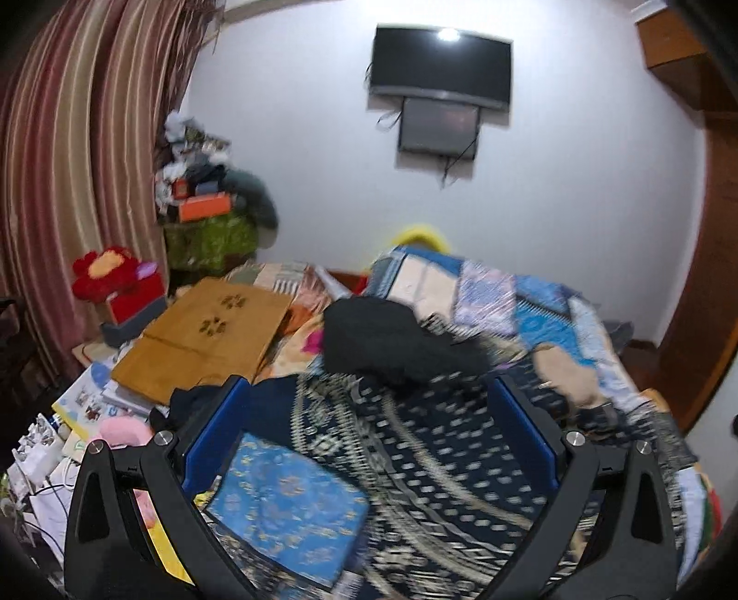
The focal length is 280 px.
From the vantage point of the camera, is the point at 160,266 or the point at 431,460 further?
the point at 160,266

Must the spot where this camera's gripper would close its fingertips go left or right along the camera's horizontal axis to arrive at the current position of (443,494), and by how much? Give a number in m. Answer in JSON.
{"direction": "right", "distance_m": 0.085}

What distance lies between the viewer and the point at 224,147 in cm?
139.8

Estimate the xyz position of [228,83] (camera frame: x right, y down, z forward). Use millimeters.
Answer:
(-907, -1368, 1253)

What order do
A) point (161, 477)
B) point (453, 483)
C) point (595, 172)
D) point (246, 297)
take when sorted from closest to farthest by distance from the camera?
point (161, 477) → point (453, 483) → point (246, 297) → point (595, 172)

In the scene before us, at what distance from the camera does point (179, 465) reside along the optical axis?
6.0 cm

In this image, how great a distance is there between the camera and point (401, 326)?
0.528m

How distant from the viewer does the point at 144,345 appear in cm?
51.3

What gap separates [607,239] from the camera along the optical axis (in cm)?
123.3

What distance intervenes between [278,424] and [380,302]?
0.321 metres

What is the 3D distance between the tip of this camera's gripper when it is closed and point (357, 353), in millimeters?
284

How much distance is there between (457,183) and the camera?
1336mm

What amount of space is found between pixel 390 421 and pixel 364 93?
1.502 meters

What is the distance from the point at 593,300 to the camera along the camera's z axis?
1412mm

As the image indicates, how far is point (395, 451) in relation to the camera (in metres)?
0.323

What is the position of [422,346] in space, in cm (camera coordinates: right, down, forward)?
(8.2, 7.6, 43.1)

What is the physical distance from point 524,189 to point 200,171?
1.688 meters

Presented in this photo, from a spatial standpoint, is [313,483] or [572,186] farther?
[572,186]

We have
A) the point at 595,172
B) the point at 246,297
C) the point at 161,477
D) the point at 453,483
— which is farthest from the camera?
the point at 595,172

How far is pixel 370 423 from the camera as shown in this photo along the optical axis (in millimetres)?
350

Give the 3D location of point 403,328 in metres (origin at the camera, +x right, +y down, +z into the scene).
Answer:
(0.063, 0.058, 0.524)

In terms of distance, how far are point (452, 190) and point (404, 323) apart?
1.078 metres

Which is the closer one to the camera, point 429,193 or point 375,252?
point 429,193

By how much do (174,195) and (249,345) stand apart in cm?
117.4

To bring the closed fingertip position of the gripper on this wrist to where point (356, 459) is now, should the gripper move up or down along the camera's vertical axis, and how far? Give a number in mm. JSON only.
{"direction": "down", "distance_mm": 165}

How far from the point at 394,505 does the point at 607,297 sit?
1.914m

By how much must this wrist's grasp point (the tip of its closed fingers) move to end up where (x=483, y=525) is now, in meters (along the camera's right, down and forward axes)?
(0.121, 0.208, 0.079)
